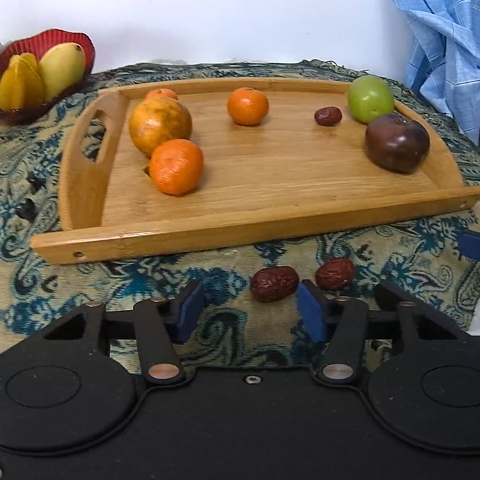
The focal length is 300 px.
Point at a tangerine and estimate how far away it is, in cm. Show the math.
Pixel: (248, 105)
Endpoints: (227, 103), (268, 110)
Size in the image = sqrt((268 - 227)^2 + (110 - 103)^2) = 42 px
Real size: about 4.1 cm
Distance = focal length * real size / size in the image = 300 * 4.1 / 42 = 29.3 cm
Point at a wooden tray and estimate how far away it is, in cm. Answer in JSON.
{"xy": [286, 177], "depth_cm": 23.9}
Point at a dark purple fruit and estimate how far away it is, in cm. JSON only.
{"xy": [396, 141], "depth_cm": 23.6}
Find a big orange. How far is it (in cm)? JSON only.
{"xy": [160, 119], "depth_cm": 21.3}
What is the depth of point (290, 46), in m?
0.615
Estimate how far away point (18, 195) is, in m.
0.212
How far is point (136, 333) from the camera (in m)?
0.076
